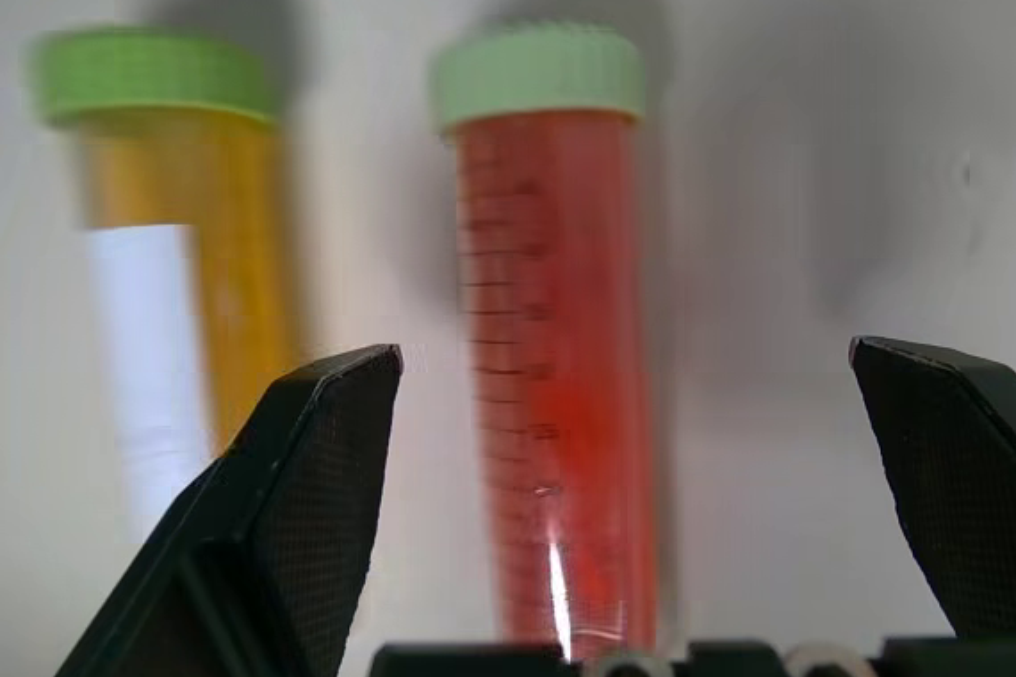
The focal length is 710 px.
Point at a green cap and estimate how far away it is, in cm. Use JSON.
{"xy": [544, 66], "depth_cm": 10.0}
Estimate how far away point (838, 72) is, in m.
0.12
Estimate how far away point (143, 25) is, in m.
0.13
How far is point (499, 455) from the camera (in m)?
0.11
